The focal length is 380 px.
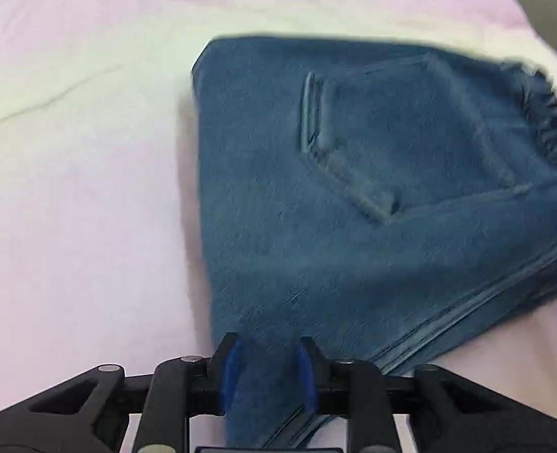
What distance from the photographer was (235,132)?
0.24m

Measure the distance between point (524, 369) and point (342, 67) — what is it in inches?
9.71

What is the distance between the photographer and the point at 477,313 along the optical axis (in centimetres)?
18.3

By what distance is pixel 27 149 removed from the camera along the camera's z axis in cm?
28.6

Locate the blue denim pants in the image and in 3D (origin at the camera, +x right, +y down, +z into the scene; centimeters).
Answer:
(368, 201), at (5.1, -1.4, 20.5)

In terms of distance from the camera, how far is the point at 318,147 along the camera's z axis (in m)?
0.23

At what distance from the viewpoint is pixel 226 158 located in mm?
227

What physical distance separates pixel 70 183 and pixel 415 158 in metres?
0.26

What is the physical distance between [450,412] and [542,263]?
0.18 metres

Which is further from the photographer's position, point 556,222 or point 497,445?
point 556,222

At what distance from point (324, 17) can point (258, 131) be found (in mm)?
314

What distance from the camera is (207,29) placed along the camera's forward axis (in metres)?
0.41

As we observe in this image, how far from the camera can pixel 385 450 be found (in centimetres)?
5.8

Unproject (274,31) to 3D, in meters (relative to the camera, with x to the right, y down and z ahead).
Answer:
(-0.005, -0.239, 0.410)

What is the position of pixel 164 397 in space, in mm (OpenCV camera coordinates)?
(-27, 40, 78)

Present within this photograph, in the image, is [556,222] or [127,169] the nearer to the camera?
[556,222]

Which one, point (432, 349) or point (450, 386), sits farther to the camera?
point (432, 349)

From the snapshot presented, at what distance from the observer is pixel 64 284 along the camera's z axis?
0.725 ft
